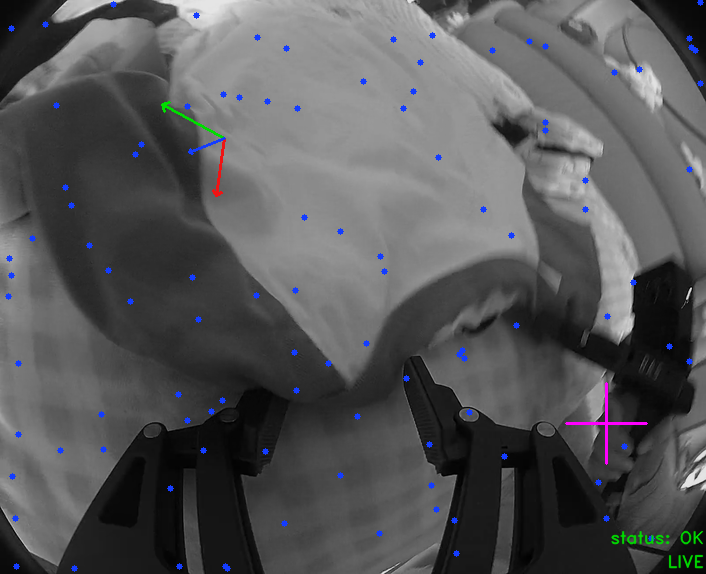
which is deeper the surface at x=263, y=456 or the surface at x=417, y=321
The surface at x=417, y=321.
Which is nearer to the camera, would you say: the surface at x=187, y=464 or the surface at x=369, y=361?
The surface at x=187, y=464.
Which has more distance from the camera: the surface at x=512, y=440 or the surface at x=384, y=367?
The surface at x=384, y=367.
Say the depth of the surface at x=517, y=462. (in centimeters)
Around 6.0 cm.
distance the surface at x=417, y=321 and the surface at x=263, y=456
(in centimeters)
Around 9.0 cm.
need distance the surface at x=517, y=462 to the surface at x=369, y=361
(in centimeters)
Around 7.3 cm.
